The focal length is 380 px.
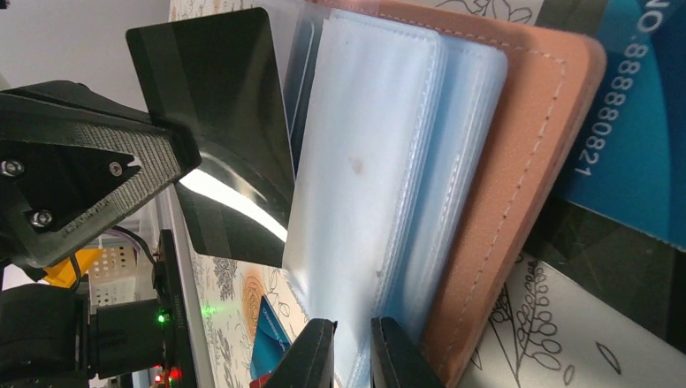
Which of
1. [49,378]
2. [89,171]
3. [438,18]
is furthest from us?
[49,378]

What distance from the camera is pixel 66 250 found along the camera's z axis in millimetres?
149

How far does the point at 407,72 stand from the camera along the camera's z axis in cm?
7.2

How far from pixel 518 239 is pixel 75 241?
0.520 feet

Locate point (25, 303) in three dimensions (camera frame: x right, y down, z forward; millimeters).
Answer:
(-247, 85, 295)

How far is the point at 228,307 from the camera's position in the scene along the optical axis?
237 millimetres

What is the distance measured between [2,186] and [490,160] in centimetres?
16.7

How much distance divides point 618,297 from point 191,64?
5.03 inches

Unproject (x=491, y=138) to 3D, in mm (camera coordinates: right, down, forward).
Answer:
(25, -10, 65)

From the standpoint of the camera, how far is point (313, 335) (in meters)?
0.08

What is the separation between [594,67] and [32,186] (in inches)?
7.01

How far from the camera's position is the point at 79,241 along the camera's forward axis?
14.8 cm

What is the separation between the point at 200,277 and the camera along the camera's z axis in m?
0.30

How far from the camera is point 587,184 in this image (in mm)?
59

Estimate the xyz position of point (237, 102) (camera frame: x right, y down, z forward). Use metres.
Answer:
(-0.035, -0.030, 0.126)

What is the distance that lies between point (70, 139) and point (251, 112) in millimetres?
66

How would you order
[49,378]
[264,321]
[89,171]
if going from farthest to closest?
[49,378] → [264,321] → [89,171]

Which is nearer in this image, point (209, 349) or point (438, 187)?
point (438, 187)

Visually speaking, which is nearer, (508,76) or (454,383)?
(508,76)

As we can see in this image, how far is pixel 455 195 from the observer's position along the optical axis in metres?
0.07

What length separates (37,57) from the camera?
43.5 centimetres

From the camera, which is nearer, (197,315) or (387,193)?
(387,193)

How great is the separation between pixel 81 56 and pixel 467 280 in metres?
0.53
